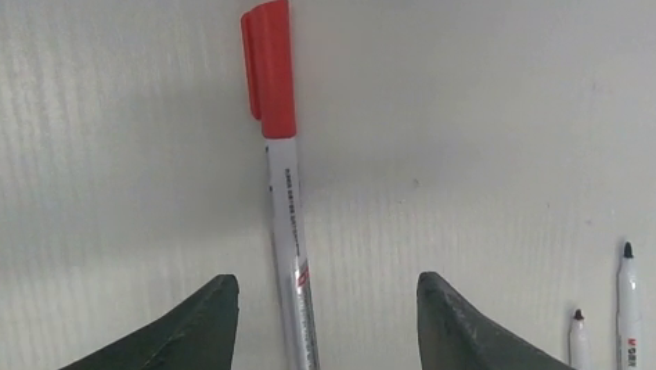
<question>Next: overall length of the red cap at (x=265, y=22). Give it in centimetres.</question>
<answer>4.0 centimetres.</answer>
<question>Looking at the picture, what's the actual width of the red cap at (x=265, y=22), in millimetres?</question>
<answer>14 millimetres.</answer>
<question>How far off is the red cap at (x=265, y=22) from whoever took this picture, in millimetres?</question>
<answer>159 millimetres.</answer>
